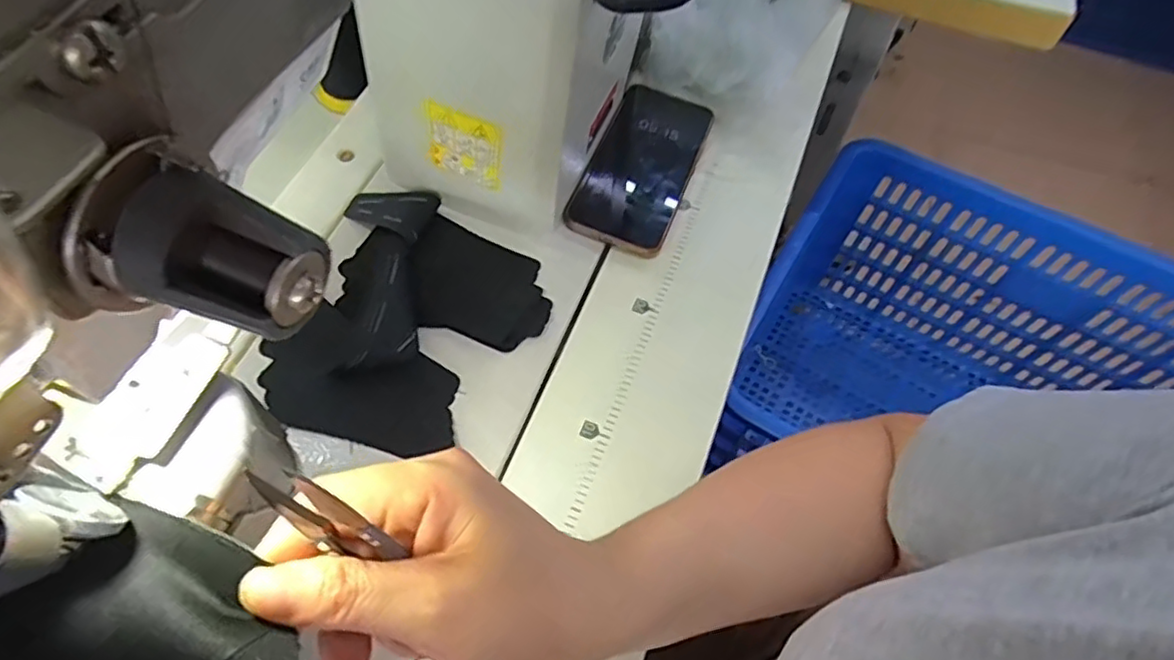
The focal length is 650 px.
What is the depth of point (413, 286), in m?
0.410
